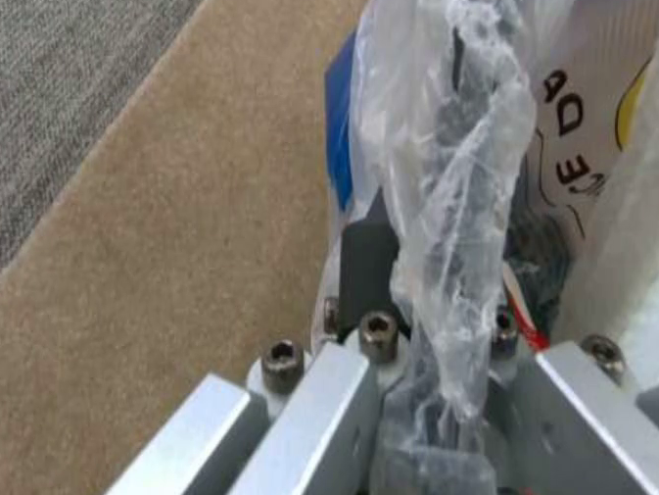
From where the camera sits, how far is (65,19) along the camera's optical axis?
1.513ft

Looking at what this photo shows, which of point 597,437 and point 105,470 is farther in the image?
point 105,470

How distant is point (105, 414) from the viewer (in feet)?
1.179

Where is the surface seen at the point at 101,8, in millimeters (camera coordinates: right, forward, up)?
(-224, 474, 177)

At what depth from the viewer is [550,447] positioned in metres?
0.087

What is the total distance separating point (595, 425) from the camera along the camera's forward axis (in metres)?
0.073

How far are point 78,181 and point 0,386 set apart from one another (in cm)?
13.2

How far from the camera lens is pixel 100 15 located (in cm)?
47.1

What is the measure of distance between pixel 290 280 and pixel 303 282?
0.011 meters

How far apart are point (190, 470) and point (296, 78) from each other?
0.448 meters

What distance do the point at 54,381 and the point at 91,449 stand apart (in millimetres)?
47

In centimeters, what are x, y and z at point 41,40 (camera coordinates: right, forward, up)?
(-26.5, 44.8, 14.4)

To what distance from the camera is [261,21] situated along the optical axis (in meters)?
0.505

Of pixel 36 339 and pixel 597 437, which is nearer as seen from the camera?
pixel 597 437

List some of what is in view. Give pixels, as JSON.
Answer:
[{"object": "crinkly bag", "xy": [449, 154]}]

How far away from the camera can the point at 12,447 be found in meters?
0.341

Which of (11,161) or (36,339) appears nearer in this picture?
(36,339)

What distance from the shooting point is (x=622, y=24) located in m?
0.173
